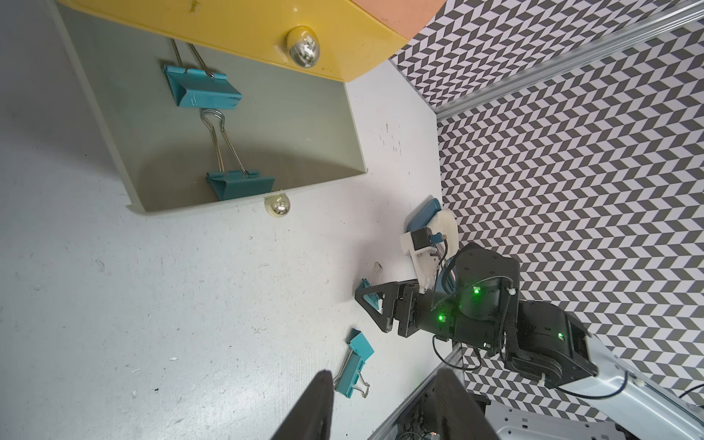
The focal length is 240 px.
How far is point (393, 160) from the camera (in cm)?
57.0
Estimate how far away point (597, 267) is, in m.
0.64
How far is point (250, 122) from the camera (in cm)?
26.7
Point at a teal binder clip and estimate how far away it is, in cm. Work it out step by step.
Position in the image: (201, 89)
Edge pixels: (176, 102), (208, 67)
Apparent size = √((208 − 176)² + (102 − 67)²) = 47 px
Physical size ≈ 4.5 cm
Depth = focal length × physical size ÷ apparent size = 240 × 4.5 ÷ 47 = 23.0 cm
